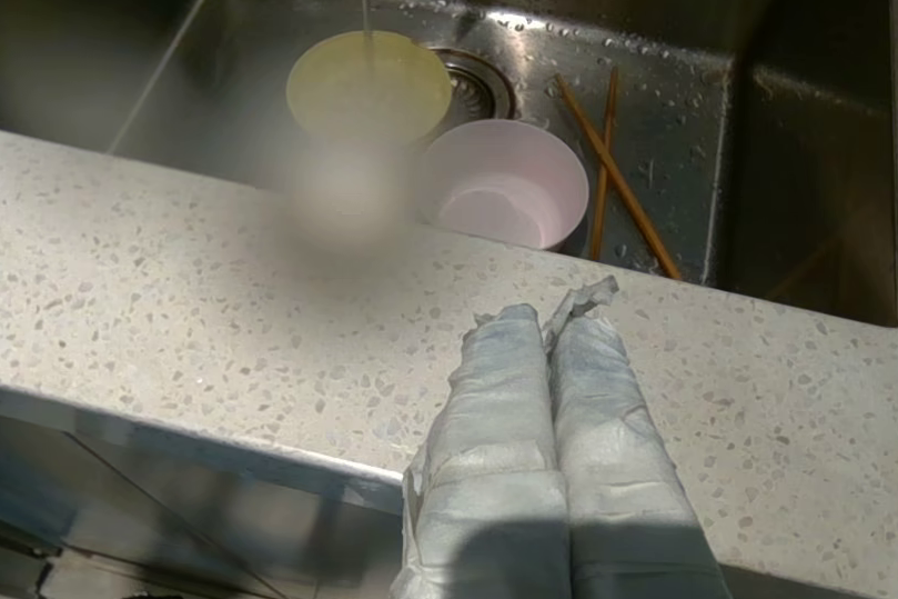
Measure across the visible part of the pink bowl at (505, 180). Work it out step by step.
Physical size ≈ 12.6 cm
Endpoints: (421, 163), (587, 197)
Size in pixels = √((587 − 421)² + (197 − 163)²) = 169 px
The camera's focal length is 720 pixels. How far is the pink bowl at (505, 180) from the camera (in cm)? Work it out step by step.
Distance = focal length × physical size ÷ size in pixels = 720 × 12.6 ÷ 169 = 53.7 cm
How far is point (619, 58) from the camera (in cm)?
60.2
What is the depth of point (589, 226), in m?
0.529
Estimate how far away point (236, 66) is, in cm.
59.8
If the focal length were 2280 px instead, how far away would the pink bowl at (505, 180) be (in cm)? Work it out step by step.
Distance = focal length × physical size ÷ size in pixels = 2280 × 12.6 ÷ 169 = 170.0 cm
